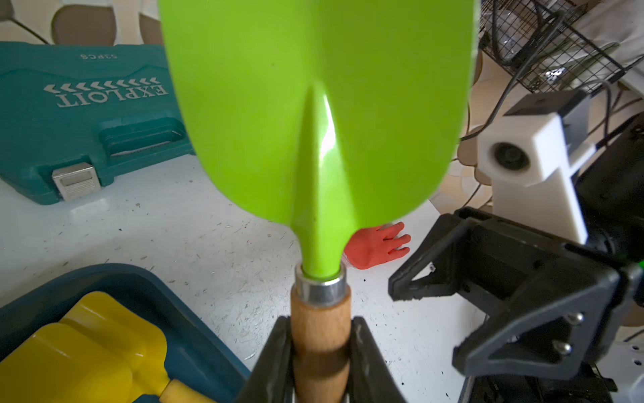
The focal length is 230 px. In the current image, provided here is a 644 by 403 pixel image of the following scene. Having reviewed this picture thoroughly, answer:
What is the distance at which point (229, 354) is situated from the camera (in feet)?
0.71

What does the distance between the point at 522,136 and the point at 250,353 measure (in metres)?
0.30

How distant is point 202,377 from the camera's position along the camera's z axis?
0.729 ft

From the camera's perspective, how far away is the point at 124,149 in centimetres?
28.9

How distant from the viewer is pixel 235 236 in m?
0.32

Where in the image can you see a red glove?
[374, 244]

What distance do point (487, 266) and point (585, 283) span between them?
0.06 meters

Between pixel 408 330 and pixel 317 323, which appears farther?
pixel 408 330

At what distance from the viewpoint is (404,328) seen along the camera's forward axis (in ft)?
1.22

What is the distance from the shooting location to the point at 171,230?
285 mm

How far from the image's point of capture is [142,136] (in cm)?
30.3

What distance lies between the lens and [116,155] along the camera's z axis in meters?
0.28

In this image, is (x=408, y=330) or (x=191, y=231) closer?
(x=191, y=231)

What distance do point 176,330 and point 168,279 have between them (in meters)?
0.06

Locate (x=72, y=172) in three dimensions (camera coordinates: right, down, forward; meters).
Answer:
(-0.253, -0.027, 0.228)

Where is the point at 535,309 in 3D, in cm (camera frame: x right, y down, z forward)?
(11.3, 5.3, 11.7)

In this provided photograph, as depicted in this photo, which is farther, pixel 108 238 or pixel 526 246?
pixel 108 238

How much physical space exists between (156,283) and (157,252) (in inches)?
2.38
